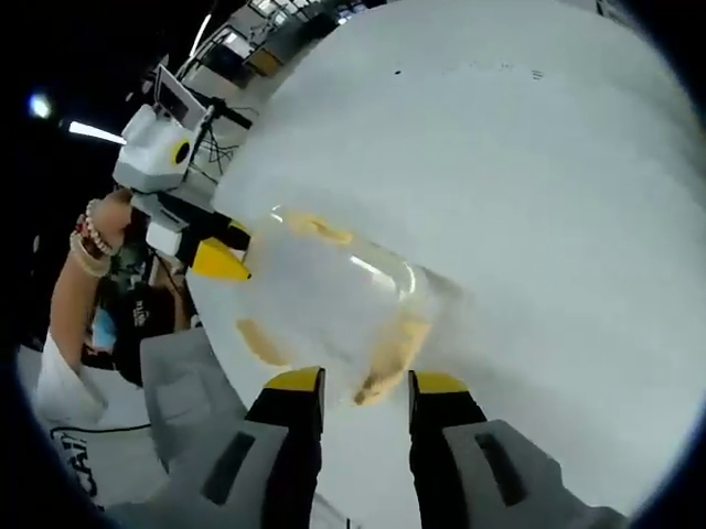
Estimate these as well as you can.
What's the distance from my viewpoint to point (396, 201)?
About 22.0 centimetres from the camera.
Which is the more distant of point (495, 174) and point (298, 330)?
Looks like point (298, 330).
Which has more distance from the camera: point (211, 254) or point (254, 219)?
Point (254, 219) is deeper.
How far apart, point to point, are point (211, 254) and point (253, 195)?
They're about 28.4 centimetres apart.
How far away from the viewer does point (253, 195) sit?
Its depth is about 39.3 centimetres.
